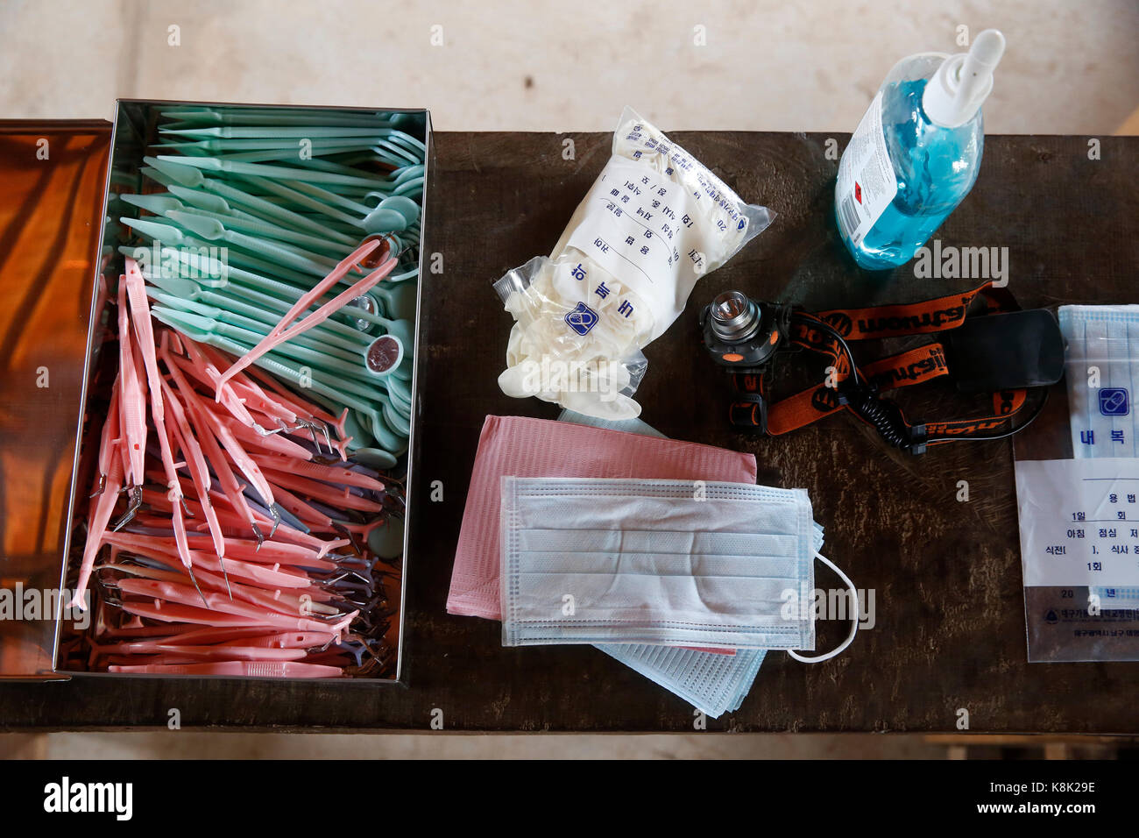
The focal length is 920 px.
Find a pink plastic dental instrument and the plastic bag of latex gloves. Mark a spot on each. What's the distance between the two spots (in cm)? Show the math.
Pink plastic dental instrument: at (219, 607), depth ≈ 50.9 cm
Plastic bag of latex gloves: at (619, 273), depth ≈ 50.7 cm
Gap across the image ≈ 28.8 cm
Depth gap = 50.9 − 50.7 = 0.2 cm
Total distance = √(gap across the image² + depth gap²) = √(28.8² + 0.2²) = 28.8 cm
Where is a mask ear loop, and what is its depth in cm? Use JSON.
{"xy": [852, 621], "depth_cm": 52.5}
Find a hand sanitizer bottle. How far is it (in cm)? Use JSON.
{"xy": [915, 152], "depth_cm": 47.8}
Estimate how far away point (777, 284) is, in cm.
55.8
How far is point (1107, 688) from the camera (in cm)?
52.4
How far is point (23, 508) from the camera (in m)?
0.540
